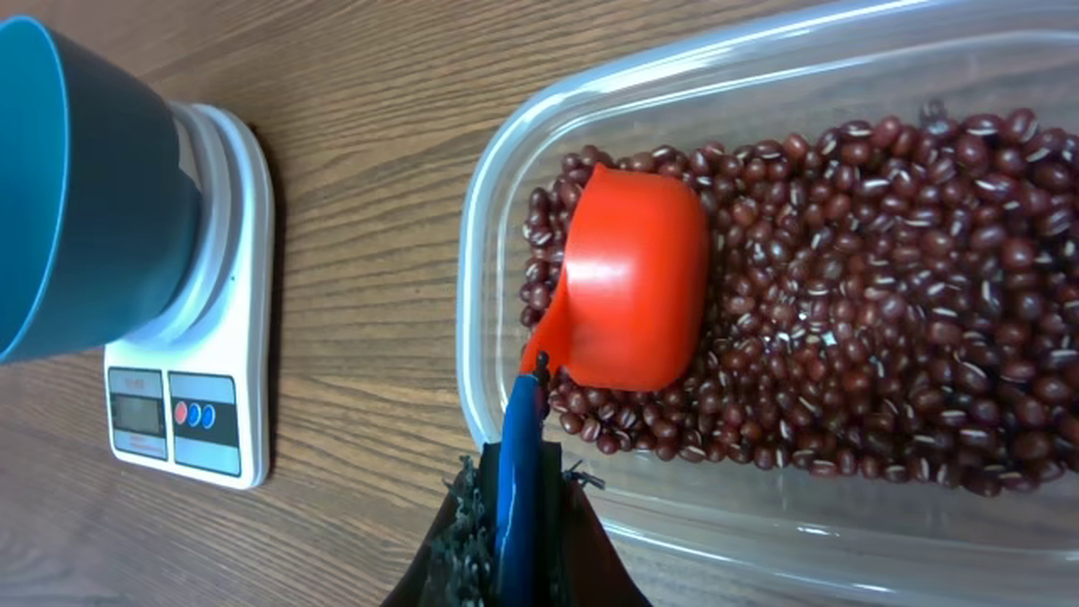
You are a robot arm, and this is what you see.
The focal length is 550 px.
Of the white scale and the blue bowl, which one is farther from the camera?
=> The white scale
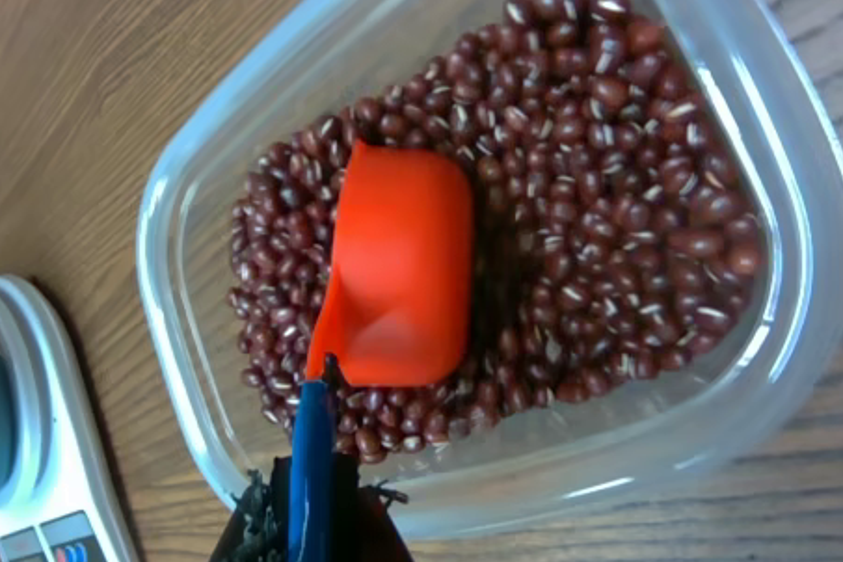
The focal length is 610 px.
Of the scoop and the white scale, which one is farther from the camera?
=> The white scale
